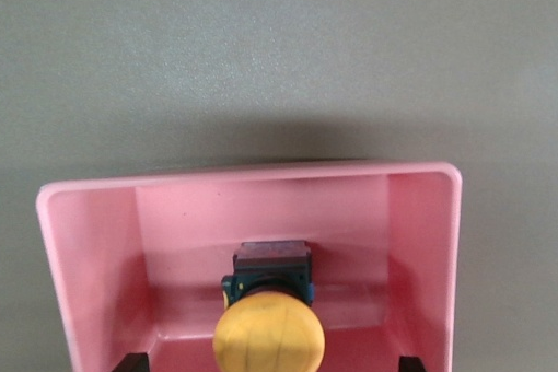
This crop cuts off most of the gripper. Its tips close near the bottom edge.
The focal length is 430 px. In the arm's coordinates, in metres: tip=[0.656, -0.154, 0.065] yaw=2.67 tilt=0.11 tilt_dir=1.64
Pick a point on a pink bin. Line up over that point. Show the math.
Pink bin: pixel (141, 246)
Where the gripper would land: (277, 367)
Gap right in the image ≈ -0.067 m
Gap up in the image ≈ 0.032 m
Image right, in the arm's axes = (cos(yaw), sin(yaw)) = (cos(2.67), sin(2.67)) = (-0.891, 0.454)
Image up, in the arm's axes = (-sin(yaw), cos(yaw)) = (-0.454, -0.891)
Move = gap right × image right + gap up × image up = -0.067 × (-0.891, 0.454) + 0.032 × (-0.454, -0.891) = (0.045, -0.059) m
Goal = tip + move = (0.656, -0.154) + (0.045, -0.059) = (0.701, -0.213) m
Distance to move = √(0.045² + (-0.059)²) = 0.074 m
Lined up before the move (within 0.02 m)? 0.074 ≥ 0.02, so no
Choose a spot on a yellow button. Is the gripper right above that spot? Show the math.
Yellow button: pixel (267, 337)
Where the gripper would land: (277, 367)
Gap right in the image ≈ -0.003 m
Gap up in the image ≈ 0.022 m
Image right, in the arm's axes = (cos(yaw), sin(yaw)) = (cos(2.67), sin(2.67)) = (-0.891, 0.454)
Image up, in the arm's axes = (-sin(yaw), cos(yaw)) = (-0.454, -0.891)
Move = gap right × image right + gap up × image up = -0.003 × (-0.891, 0.454) + 0.022 × (-0.454, -0.891) = (-0.007, -0.021) m
Goal = tip + move = (0.656, -0.154) + (-0.007, -0.021) = (0.649, -0.175) m
Distance to move = √((-0.007)² + (-0.021)²) = 0.022 m
Lined up (within 0.02 m)? 0.022 ≥ 0.02, so no
